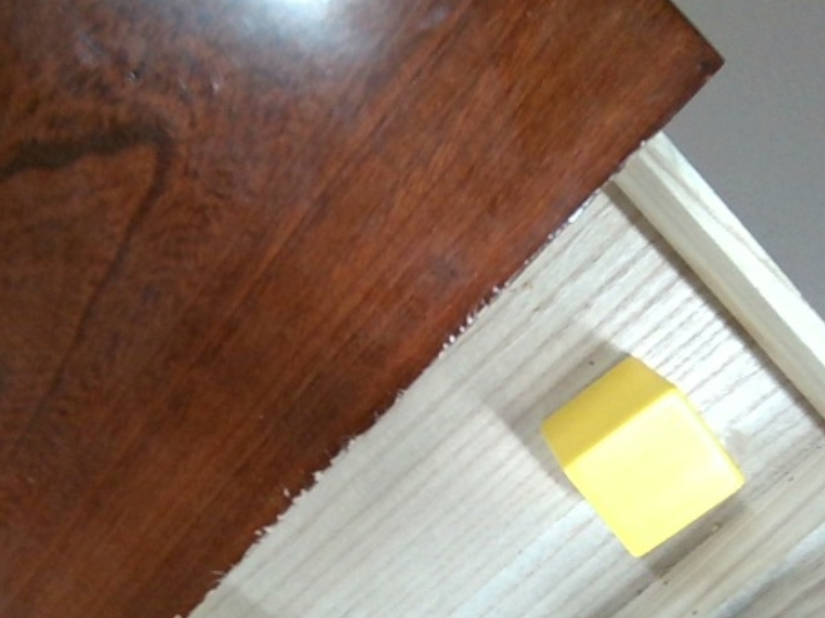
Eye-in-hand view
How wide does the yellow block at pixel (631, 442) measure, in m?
Approximately 0.049 m.
